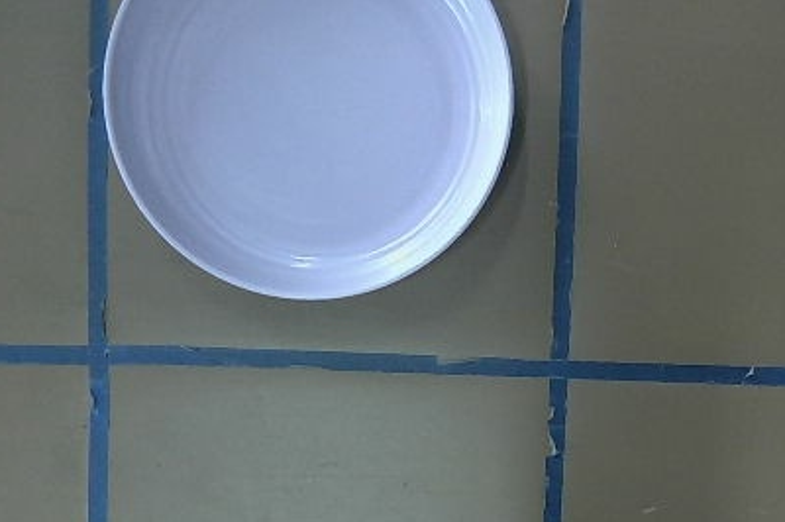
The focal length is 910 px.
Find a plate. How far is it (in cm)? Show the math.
Pixel: (311, 85)
Opposite edges: (104, 107), (511, 107)
Size in pixels = 511 − 104 = 407 px
Physical size ≈ 20.0 cm
Distance = focal length × physical size ÷ size in pixels = 910 × 20.0 ÷ 407 = 44.7 cm
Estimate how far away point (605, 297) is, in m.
0.48
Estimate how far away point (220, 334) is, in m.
0.48
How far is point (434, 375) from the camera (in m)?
0.48
